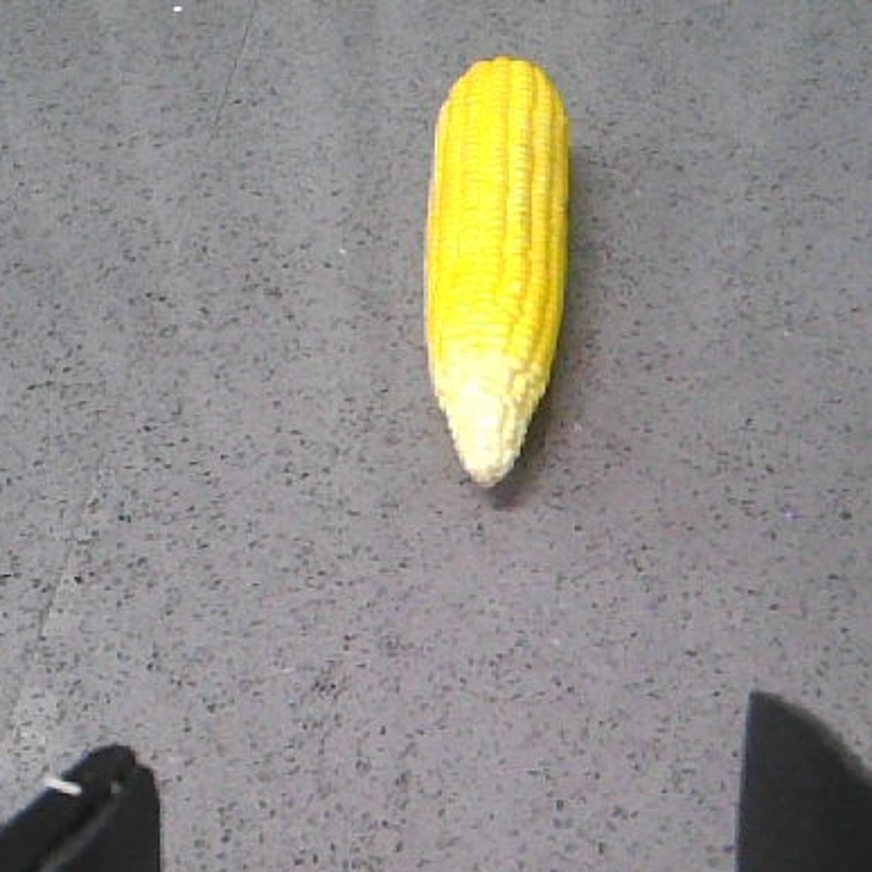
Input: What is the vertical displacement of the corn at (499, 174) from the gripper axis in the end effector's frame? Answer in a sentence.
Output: In the wrist camera image, the vertical offset of the corn from the gripper's pointing line is 4.7 cm up.
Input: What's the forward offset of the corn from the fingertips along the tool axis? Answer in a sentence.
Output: Along the tool axis, the corn sits beyond the tool tip by 29.1 cm.
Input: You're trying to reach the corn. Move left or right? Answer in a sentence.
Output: For alignment with the corn, the direction of travel is right.
